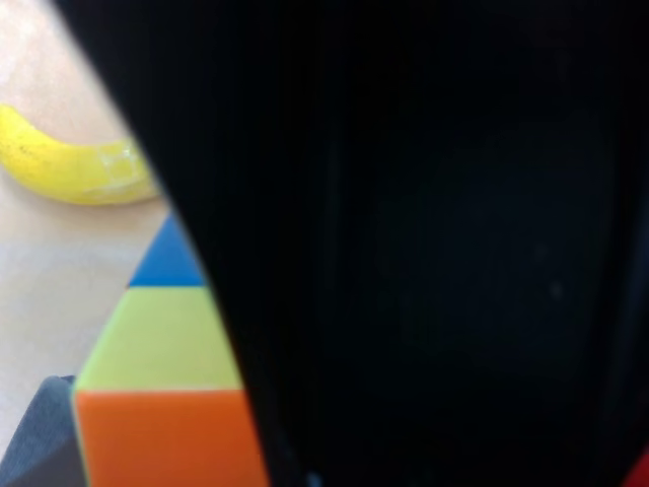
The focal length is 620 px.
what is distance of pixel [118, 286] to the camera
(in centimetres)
36.9 centimetres

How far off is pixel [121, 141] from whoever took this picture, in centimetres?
34.8 centimetres

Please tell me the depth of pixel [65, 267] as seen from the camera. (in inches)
14.8 inches

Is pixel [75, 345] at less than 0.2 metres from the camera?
No

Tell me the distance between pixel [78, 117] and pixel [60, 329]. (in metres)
0.131 metres

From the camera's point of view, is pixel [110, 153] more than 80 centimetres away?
No

